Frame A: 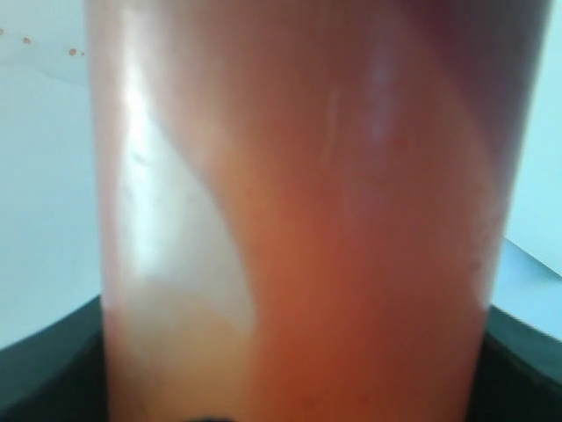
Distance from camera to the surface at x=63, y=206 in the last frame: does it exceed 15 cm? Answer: Yes
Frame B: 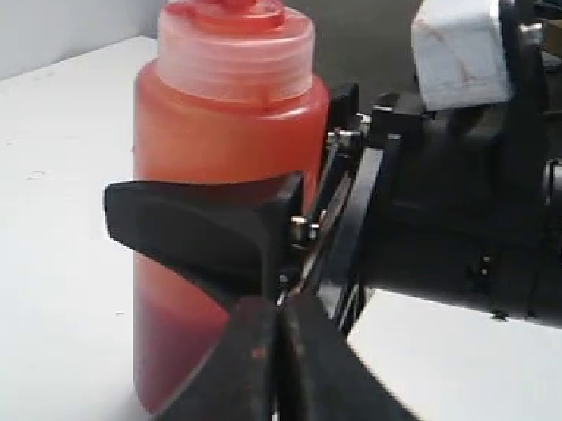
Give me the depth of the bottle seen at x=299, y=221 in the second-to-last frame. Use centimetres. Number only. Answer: 6
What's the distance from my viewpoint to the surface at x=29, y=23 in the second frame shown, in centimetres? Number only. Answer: 59
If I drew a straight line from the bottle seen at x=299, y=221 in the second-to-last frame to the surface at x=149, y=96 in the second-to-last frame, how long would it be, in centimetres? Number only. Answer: 3
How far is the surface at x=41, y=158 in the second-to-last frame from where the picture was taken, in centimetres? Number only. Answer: 36
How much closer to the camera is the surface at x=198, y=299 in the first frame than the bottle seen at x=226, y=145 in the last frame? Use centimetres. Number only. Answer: 15
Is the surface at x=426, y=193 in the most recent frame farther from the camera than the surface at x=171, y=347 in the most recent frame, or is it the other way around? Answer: surface at x=171, y=347 in the most recent frame
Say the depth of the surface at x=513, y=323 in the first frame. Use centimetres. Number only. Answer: 9
